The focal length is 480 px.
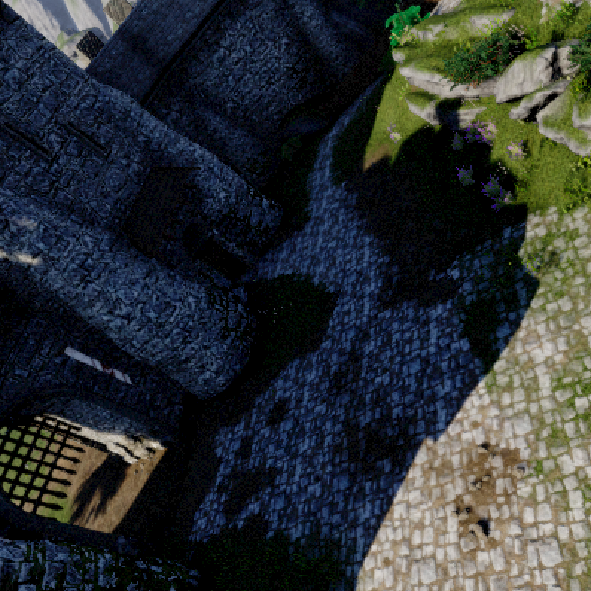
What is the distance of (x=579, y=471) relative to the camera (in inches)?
338

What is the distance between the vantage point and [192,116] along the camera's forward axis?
99.7 ft

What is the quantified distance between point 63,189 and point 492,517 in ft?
60.9

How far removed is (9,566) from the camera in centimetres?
1291

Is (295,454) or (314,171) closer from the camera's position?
(295,454)

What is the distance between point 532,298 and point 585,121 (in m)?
4.70

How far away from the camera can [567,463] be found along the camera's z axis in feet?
29.0

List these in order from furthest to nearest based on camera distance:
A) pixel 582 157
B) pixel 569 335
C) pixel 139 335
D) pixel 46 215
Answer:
pixel 139 335
pixel 46 215
pixel 582 157
pixel 569 335

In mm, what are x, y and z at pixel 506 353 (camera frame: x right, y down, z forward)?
(5421, 1502, 11396)

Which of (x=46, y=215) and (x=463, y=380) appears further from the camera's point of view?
(x=46, y=215)

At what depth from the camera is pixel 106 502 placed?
24131 mm

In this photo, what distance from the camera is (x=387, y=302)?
16.5 meters

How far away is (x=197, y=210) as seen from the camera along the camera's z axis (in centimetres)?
2493

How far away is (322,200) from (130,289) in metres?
10.5

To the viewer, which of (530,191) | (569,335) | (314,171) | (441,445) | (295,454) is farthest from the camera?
(314,171)

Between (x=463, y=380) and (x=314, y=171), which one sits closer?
(x=463, y=380)

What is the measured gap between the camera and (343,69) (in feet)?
100

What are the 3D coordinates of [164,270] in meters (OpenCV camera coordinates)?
(-5.13, -0.88, 20.69)

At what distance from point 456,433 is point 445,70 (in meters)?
12.6

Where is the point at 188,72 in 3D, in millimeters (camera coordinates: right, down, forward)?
(-5737, -12464, 29850)

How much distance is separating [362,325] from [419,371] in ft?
12.8

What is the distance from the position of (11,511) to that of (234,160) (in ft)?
72.5

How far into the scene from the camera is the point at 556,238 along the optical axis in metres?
12.3
